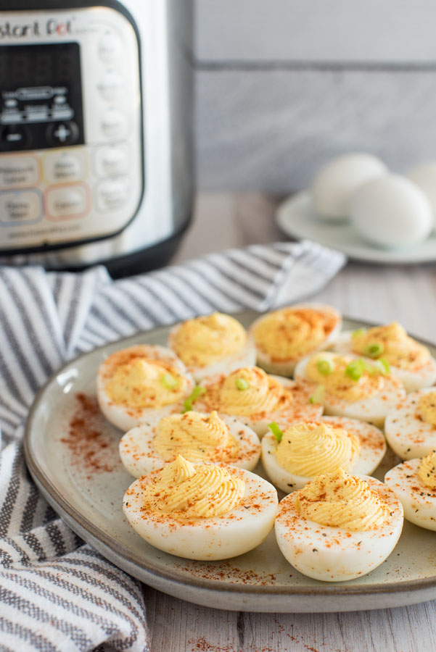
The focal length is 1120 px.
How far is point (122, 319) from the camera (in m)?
0.627
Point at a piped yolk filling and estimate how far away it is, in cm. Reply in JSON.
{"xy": [193, 491], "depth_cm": 41.9}
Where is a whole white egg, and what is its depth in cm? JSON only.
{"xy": [391, 212], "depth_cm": 69.1}
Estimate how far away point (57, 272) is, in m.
0.607
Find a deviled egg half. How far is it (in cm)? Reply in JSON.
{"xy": [201, 510], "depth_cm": 41.4}
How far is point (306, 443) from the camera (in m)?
0.453
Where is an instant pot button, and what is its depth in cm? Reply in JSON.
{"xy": [67, 202], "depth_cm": 57.9}
